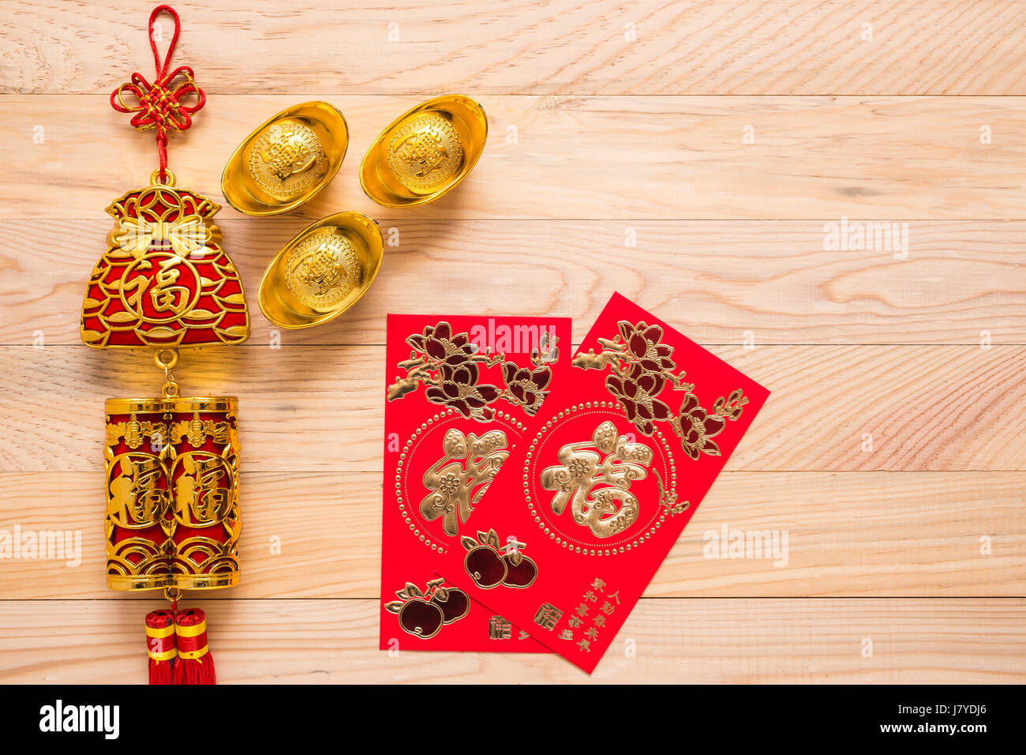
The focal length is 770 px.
Q: Give the true size of the red envelope at pixel (602,482) along its longest axis. Give it in mm. A rough figure will do. Leave out the unit.
A: 170
Q: How long do you think the gold ingot at pixel (322,272) is, in mm? A rough figure will do. Leave out the unit.
A: 72
Q: Measure the small red firecracker tassel at pixel (193,649) to the gold cylinder ornament at pixel (173,492), straight line. Give it in mm. A rough figure will do. Leave out the unit.
A: 80
Q: Exceeds 200 mm in width: the red envelope at pixel (602,482)? True or false?
A: false
